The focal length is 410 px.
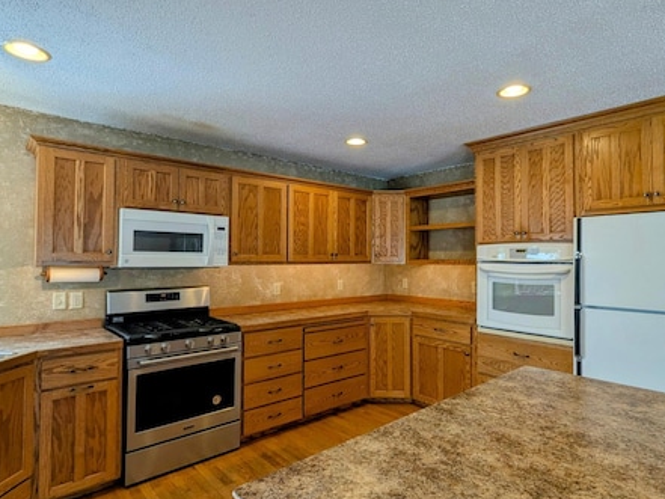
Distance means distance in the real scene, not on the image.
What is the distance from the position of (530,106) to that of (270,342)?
8.19ft

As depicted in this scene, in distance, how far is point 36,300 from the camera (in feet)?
9.30

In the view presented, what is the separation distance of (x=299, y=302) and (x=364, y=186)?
1.55 metres

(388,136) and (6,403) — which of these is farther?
(388,136)

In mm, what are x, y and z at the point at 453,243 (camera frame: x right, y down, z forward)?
(1263, -64, 4237)

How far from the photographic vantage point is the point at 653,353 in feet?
7.56

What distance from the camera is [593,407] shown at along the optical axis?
4.44 ft

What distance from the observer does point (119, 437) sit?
2598mm

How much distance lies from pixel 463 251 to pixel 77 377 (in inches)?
132

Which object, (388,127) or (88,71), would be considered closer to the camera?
(88,71)

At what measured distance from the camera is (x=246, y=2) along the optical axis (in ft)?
5.15

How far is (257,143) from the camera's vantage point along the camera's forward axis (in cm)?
349

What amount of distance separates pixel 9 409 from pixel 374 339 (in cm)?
272

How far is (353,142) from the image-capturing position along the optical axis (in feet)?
11.1

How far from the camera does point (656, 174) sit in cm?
239

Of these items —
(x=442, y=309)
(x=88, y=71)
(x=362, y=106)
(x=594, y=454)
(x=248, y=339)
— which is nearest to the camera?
(x=594, y=454)

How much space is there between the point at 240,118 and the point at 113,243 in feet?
3.90

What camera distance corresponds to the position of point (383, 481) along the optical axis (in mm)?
927

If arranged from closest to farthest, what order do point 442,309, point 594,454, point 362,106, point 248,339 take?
point 594,454, point 362,106, point 248,339, point 442,309

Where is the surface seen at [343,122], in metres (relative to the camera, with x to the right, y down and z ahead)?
(0.08, -0.89, 2.89)

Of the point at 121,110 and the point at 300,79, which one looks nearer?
the point at 300,79

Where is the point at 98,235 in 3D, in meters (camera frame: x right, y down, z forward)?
(-1.52, -0.09, 2.78)

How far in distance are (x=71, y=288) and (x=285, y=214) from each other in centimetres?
168
